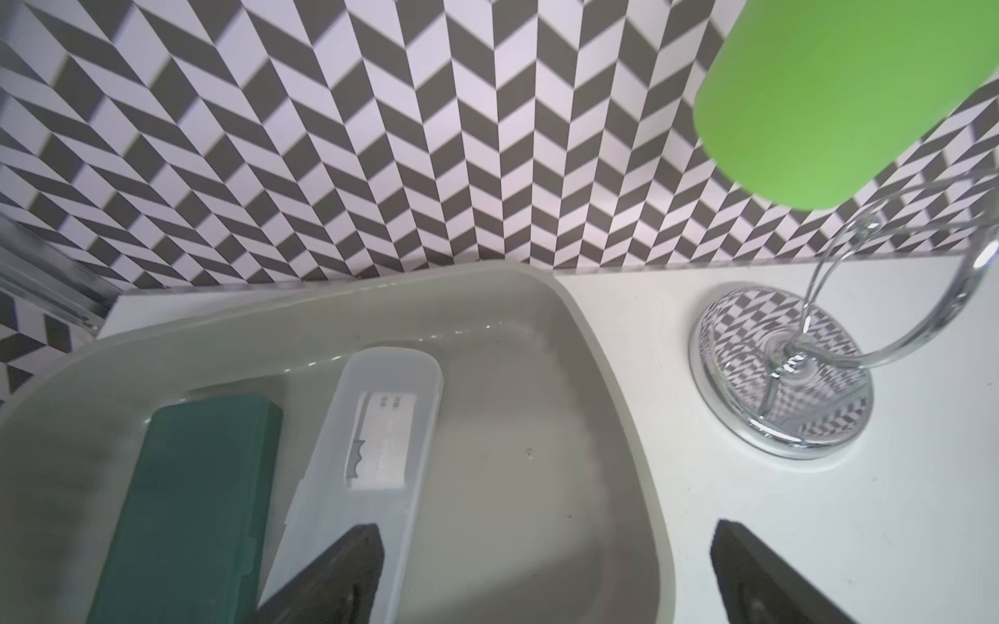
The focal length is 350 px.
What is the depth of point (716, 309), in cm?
32.3
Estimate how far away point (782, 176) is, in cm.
14.9
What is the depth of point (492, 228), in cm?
31.9
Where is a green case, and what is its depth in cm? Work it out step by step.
Pixel: (182, 566)
Edge pixels: (124, 502), (265, 522)
Size in pixels = √((265 − 124)² + (522 − 502)²) = 142 px
Physical size ≈ 9.6 cm
Depth = focal length × physical size ÷ size in pixels = 350 × 9.6 ÷ 142 = 23.7 cm
